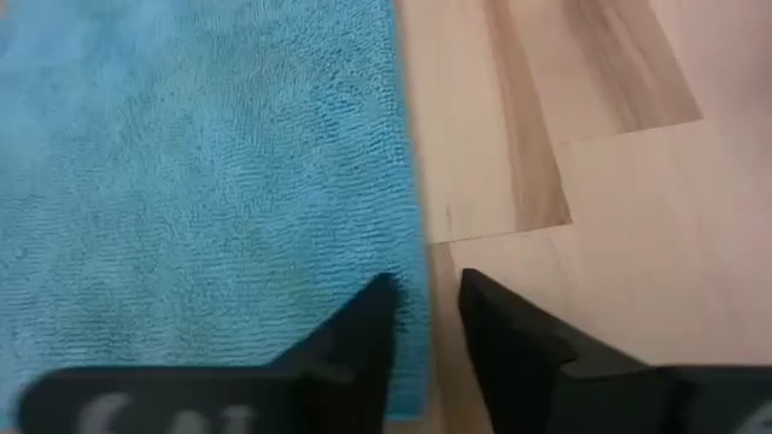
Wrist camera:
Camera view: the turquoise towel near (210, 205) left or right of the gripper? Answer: left
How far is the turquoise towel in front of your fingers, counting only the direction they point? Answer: approximately 1cm
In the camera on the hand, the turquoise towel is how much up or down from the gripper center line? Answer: up: 2cm
